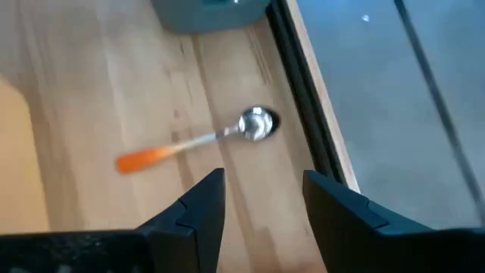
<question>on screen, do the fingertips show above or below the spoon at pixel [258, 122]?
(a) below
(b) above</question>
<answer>a</answer>
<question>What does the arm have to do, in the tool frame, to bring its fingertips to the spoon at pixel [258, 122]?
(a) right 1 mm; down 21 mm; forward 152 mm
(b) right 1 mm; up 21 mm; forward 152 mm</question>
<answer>a</answer>
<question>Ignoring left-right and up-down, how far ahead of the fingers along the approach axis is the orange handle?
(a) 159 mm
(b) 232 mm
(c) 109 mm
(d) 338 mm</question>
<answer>c</answer>
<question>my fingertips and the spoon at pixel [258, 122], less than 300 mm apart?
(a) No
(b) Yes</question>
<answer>b</answer>
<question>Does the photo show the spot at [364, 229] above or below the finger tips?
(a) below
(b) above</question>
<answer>a</answer>
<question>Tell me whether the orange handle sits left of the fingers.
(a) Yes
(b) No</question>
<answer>a</answer>
